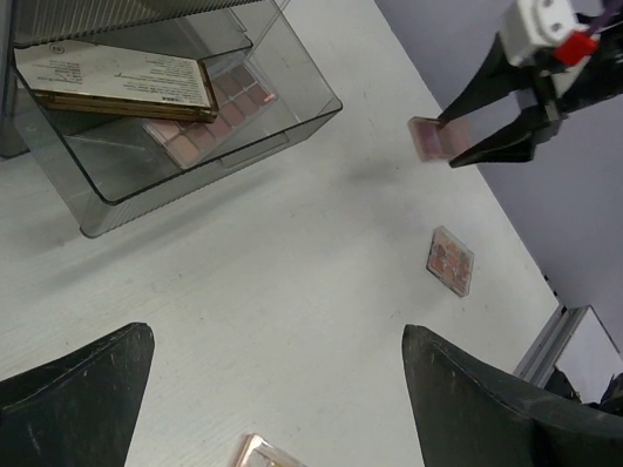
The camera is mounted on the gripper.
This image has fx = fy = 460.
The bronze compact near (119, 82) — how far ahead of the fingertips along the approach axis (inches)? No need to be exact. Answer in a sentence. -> Only counting the approach direction, the bronze compact near (119, 82) is forward of the fingertip plane by 8 in.
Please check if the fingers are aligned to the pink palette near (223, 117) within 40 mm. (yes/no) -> No.
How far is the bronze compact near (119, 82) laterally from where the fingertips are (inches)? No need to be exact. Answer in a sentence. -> Laterally, the bronze compact near (119, 82) lies away from the gripper tips by 4 in to the left.
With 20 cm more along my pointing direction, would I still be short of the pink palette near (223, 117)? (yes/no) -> Yes.
